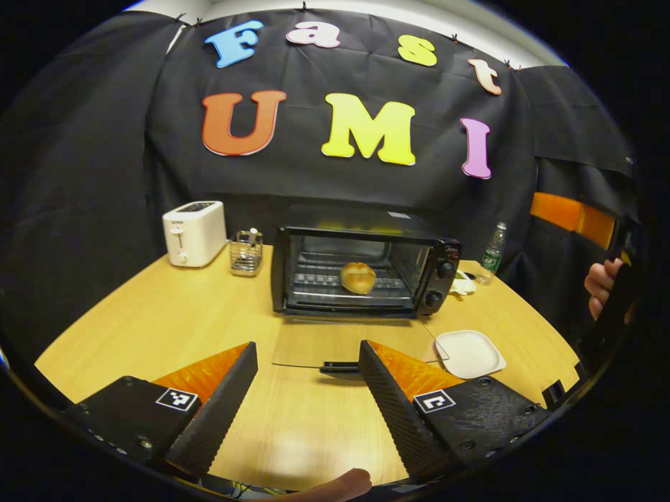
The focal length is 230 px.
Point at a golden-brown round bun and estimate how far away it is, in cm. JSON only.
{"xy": [359, 277], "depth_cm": 42.3}
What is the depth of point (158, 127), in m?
0.64
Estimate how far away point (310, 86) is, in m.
0.65
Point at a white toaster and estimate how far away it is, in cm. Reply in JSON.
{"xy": [192, 223], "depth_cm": 51.6}
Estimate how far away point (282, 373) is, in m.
0.29
